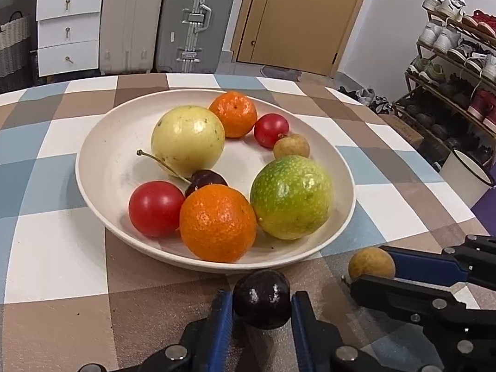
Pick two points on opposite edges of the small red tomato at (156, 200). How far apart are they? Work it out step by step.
Real span: about 3.5 cm
Opposite edges: (148, 236), (161, 180)
Span in pixels = sqrt((161 - 148)^2 + (236 - 180)^2) = 57 px
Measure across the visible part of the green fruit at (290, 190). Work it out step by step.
Real span: about 4.9 cm
Opposite edges: (279, 159), (306, 235)
Span in pixels = sqrt((306 - 279)^2 + (235 - 159)^2) = 81 px
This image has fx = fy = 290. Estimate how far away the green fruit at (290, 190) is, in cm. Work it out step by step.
Depth = focal length * real span / span in pixels = 290 * 4.9 / 81 = 17.5 cm
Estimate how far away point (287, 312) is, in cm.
13.1
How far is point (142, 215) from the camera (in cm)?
15.6
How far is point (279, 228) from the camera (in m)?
0.170
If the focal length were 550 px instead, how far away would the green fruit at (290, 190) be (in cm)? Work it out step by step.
Depth = focal length * real span / span in pixels = 550 * 4.9 / 81 = 33.3 cm
